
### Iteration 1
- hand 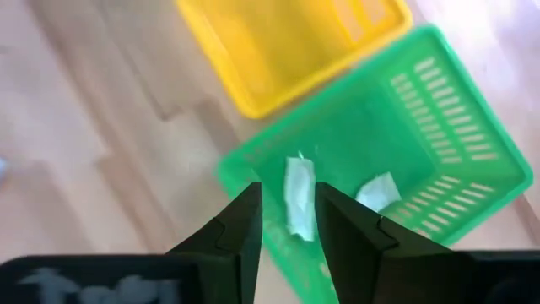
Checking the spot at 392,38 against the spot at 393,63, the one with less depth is the spot at 392,38.
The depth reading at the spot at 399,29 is 16cm.

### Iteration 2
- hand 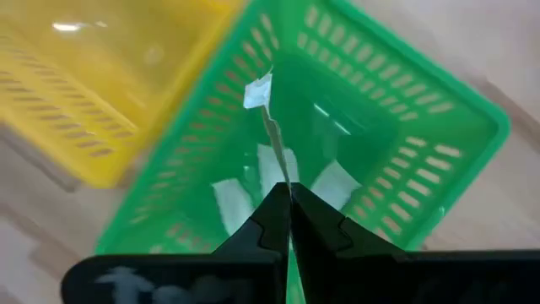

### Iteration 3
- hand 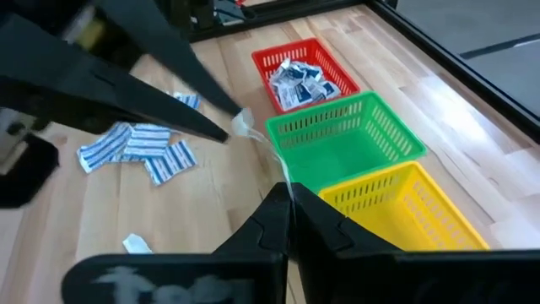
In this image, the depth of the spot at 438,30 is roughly 206cm.
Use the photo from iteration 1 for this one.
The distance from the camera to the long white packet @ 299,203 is 20cm.

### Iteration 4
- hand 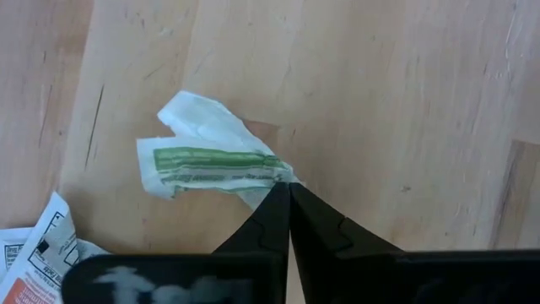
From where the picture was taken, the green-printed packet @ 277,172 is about 11cm away.
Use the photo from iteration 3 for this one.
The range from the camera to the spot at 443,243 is 26cm.

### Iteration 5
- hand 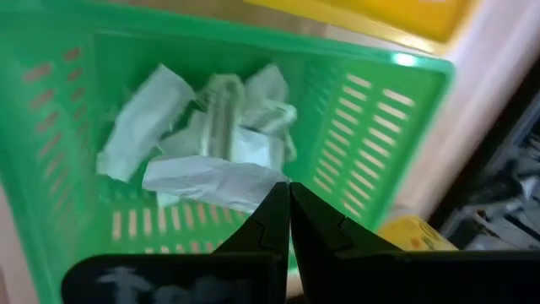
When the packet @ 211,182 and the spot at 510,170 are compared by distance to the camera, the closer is the packet @ 211,182.
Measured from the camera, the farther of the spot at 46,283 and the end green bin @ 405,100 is the end green bin @ 405,100.

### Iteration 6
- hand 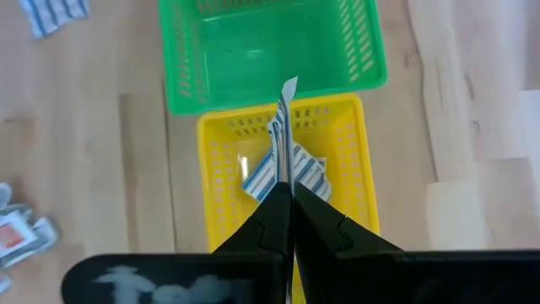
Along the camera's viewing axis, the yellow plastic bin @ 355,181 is 20cm out.
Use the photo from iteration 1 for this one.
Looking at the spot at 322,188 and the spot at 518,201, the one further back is the spot at 518,201.
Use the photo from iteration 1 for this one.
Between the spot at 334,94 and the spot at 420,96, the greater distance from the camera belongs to the spot at 420,96.
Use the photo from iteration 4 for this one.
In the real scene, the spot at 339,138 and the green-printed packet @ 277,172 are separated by 3cm, point to point.
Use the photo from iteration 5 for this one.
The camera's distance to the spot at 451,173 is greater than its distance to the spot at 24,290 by 12cm.
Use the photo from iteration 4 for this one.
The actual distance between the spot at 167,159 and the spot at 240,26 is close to 6cm.
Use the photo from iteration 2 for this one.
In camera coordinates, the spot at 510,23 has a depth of 15cm.
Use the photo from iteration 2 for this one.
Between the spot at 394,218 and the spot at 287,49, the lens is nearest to the spot at 394,218.
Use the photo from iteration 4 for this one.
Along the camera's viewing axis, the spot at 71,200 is 11cm out.
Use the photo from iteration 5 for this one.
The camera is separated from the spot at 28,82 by 7cm.
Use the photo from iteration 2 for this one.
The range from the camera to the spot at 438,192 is 12cm.
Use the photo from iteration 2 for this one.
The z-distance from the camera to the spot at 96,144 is 14cm.
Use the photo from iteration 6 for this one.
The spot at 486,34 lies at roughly 23cm from the camera.
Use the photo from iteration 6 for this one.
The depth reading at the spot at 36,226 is 25cm.
